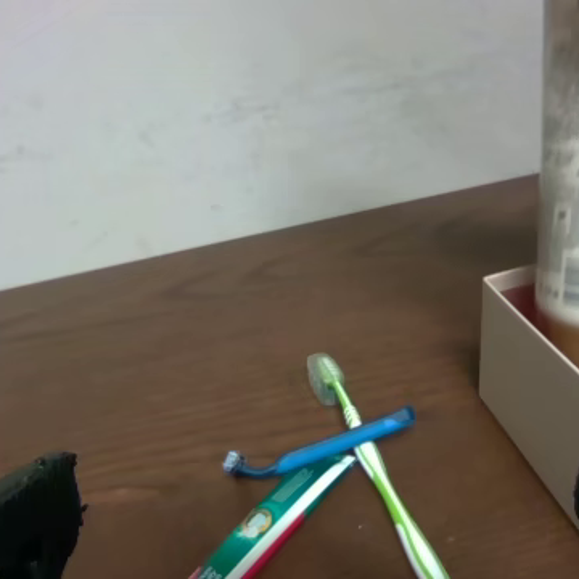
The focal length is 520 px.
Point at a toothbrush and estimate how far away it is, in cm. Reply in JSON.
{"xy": [394, 423], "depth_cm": 31.6}
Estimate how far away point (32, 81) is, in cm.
50.5
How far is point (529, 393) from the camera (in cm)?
27.2
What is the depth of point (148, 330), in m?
0.48
